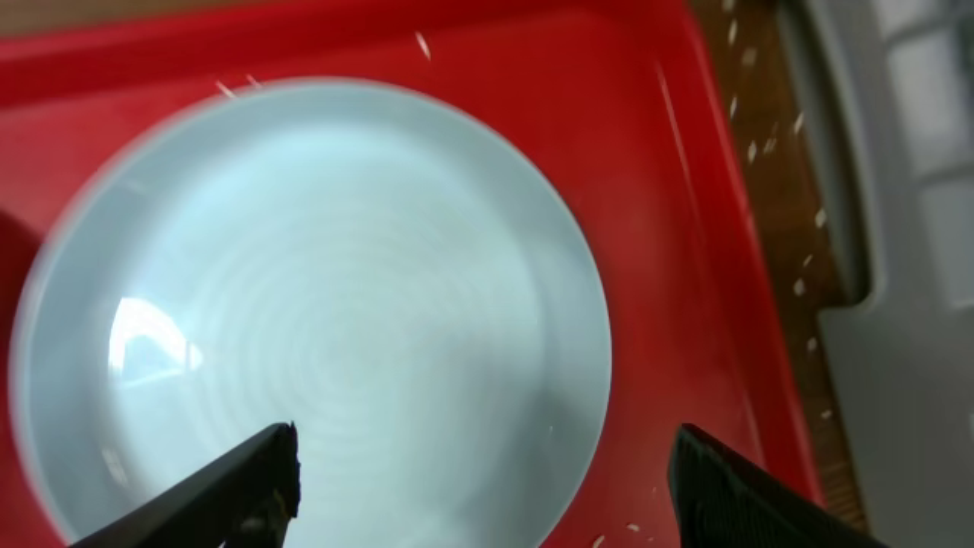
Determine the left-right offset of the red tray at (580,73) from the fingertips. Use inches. right 1.5 inches
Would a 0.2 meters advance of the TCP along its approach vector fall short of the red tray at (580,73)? no
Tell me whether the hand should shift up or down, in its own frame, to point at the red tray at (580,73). up
